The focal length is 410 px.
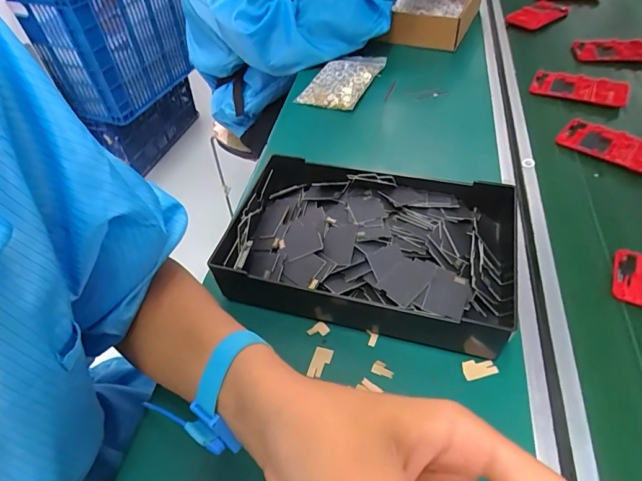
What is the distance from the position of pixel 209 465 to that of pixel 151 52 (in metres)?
1.471

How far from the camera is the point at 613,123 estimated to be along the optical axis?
561 mm

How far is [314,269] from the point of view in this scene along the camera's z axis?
0.356 m

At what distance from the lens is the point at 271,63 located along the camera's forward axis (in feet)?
2.273

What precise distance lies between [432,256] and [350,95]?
0.325 metres

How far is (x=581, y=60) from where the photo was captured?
26.13 inches

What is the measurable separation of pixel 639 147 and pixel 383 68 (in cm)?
36.4

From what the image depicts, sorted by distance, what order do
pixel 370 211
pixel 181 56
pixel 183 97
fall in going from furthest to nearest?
pixel 183 97 > pixel 181 56 > pixel 370 211

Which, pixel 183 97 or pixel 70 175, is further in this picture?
pixel 183 97

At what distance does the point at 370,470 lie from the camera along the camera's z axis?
157 millimetres

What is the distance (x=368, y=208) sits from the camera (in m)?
0.394

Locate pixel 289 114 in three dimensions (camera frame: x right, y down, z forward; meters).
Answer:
(-0.065, -0.258, 0.832)

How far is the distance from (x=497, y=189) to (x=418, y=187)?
0.075 metres

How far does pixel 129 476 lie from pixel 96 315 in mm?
124

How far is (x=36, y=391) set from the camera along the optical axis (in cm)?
21.7

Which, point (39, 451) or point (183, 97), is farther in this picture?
point (183, 97)

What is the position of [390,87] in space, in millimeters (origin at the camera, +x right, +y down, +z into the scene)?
(111, -243, 646)

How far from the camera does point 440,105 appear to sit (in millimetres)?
627

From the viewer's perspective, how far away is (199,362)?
26.1cm

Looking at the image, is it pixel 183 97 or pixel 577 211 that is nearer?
pixel 577 211

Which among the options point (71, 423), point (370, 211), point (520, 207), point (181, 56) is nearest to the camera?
point (71, 423)

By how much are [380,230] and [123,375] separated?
0.313 m

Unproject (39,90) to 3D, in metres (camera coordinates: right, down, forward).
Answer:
(-0.151, -0.080, 0.218)
